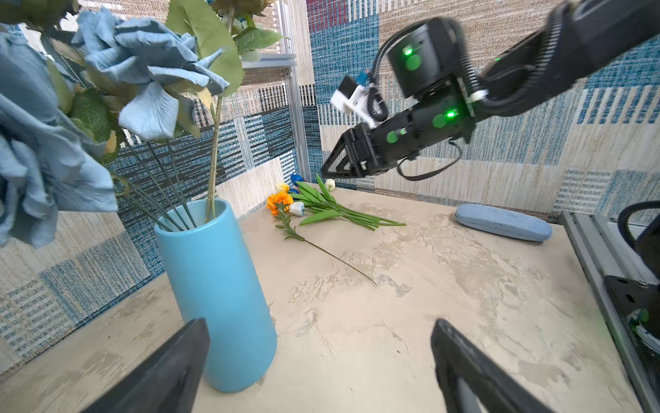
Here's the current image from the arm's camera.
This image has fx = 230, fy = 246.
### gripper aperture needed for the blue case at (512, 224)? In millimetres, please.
54 millimetres.

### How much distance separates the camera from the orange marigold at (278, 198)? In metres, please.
0.653 metres.

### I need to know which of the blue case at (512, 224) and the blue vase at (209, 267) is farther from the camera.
The blue case.

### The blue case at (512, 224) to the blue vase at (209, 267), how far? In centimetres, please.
54.8 centimetres.

